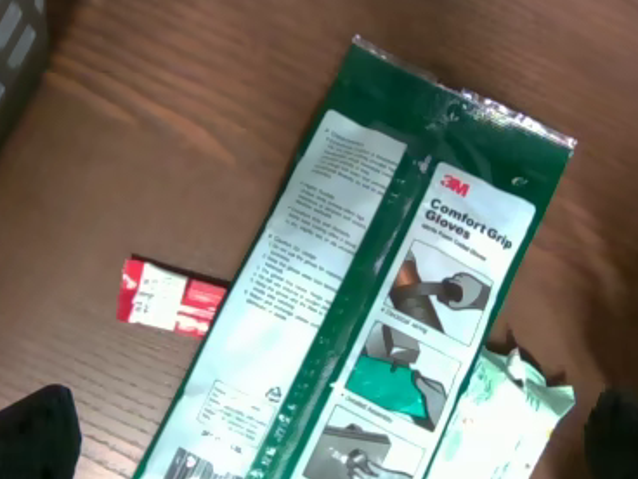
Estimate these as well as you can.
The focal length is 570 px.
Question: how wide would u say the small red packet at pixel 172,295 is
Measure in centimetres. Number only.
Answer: 3.3

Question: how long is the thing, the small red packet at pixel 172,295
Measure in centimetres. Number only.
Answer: 5.3

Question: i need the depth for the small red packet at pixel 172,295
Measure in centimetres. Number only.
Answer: 30.4

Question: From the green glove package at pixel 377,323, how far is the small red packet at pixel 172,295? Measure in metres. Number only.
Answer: 0.111

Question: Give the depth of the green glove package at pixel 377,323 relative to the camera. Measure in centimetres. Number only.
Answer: 29.3

